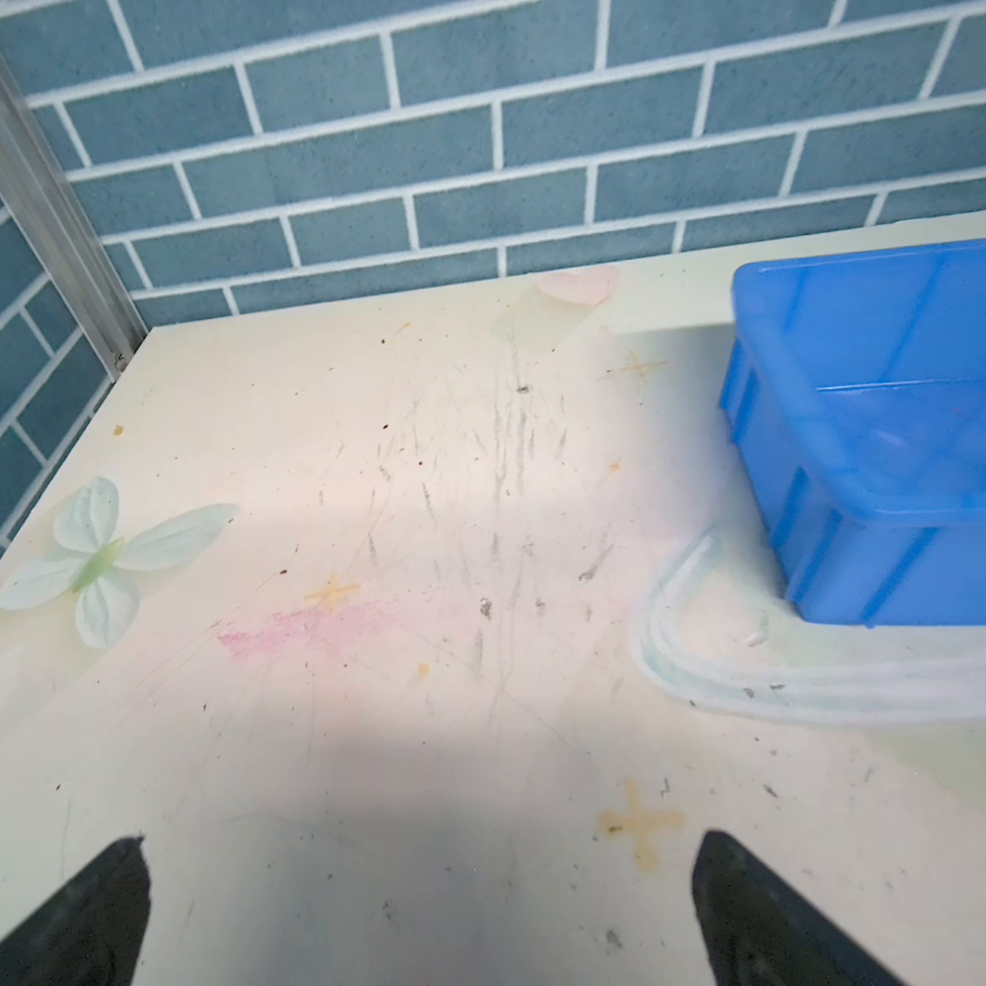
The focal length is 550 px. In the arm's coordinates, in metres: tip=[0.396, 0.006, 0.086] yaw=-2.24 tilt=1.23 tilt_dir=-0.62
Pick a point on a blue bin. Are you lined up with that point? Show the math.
Blue bin: at (975, 398)
Where the gripper would land if lowered straight down: (460, 925)
Error right in the image ≈ 0.237 m
Error up in the image ≈ 0.170 m
Image right, in the arm's axes = (cos(yaw), sin(yaw)) = (cos(-2.24), sin(-2.24)) = (-0.620, -0.784)
Image up, in the arm's axes = (-sin(yaw), cos(yaw)) = (0.784, -0.620)
Move = error right × image right + error up × image up = 0.237 × (-0.620, -0.784) + 0.170 × (0.784, -0.620) = (-0.014, -0.291) m
Target = tip + move = (0.396, 0.006) + (-0.014, -0.291) = (0.382, -0.285) m
Length of the move = √((-0.014)² + (-0.291)²) = 0.291 m
Lined up (within 0.02 m)? 0.291 ≥ 0.02, so no
